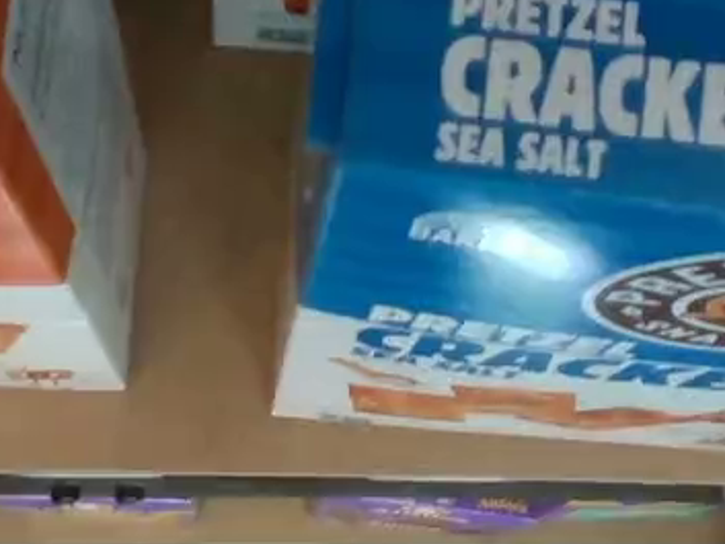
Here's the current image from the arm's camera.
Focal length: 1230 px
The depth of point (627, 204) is 155 mm.
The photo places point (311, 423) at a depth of 357 mm.
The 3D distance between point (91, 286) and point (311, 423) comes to 114 mm.
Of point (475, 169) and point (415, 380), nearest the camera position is point (475, 169).
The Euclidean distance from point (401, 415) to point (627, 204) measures 178 mm.
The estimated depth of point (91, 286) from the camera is 259 mm.
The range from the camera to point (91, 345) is 287 mm.
